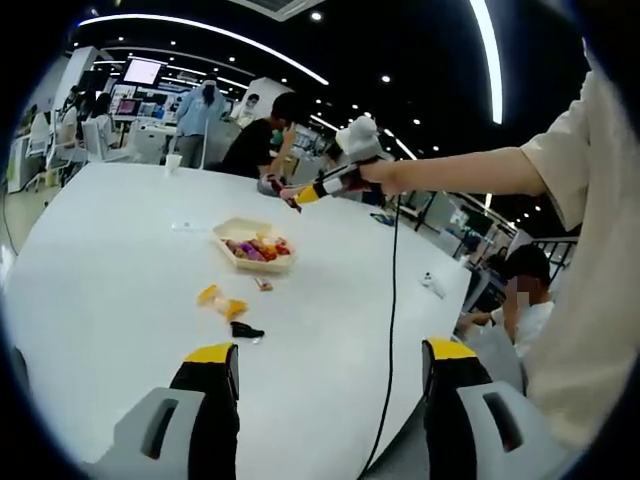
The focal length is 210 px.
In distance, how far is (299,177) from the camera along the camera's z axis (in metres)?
4.807

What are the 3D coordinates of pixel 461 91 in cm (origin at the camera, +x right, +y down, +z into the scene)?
(204.8, -233.9, 206.3)

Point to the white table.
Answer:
(111,270)

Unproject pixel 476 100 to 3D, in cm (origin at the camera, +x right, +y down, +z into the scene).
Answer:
(229.2, -222.0, 203.0)

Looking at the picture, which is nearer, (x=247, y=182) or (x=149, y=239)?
(x=149, y=239)

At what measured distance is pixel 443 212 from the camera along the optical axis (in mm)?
4449

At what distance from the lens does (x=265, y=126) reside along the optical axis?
105.8 cm

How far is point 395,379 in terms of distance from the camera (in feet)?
1.015

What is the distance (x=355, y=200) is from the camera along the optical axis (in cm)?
191.0

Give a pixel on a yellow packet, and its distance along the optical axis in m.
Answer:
(221, 299), 0.296 m

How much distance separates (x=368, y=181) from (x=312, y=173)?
4777 mm

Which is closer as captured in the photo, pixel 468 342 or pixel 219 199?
pixel 468 342

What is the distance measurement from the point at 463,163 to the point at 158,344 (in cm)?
51.6

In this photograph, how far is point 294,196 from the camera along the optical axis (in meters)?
0.395

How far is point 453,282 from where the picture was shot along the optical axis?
996 mm

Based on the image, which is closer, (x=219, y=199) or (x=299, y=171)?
(x=219, y=199)

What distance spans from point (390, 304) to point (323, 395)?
34.8cm

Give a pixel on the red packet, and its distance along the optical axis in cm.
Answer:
(290, 198), 40.1 cm

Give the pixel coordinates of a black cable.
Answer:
(392,320)

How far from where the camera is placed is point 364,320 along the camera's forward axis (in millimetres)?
435

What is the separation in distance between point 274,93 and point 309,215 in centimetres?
535.0

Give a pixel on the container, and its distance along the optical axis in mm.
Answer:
(253, 230), 558 mm
